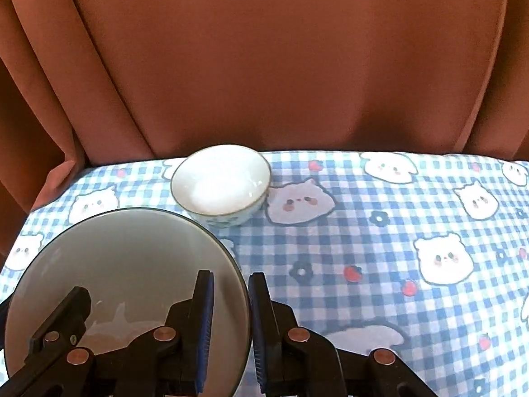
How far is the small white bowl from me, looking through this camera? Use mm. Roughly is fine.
385
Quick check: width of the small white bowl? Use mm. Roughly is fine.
123
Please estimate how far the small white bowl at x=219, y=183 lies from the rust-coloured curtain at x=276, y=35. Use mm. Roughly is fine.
216
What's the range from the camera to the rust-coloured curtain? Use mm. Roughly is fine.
300
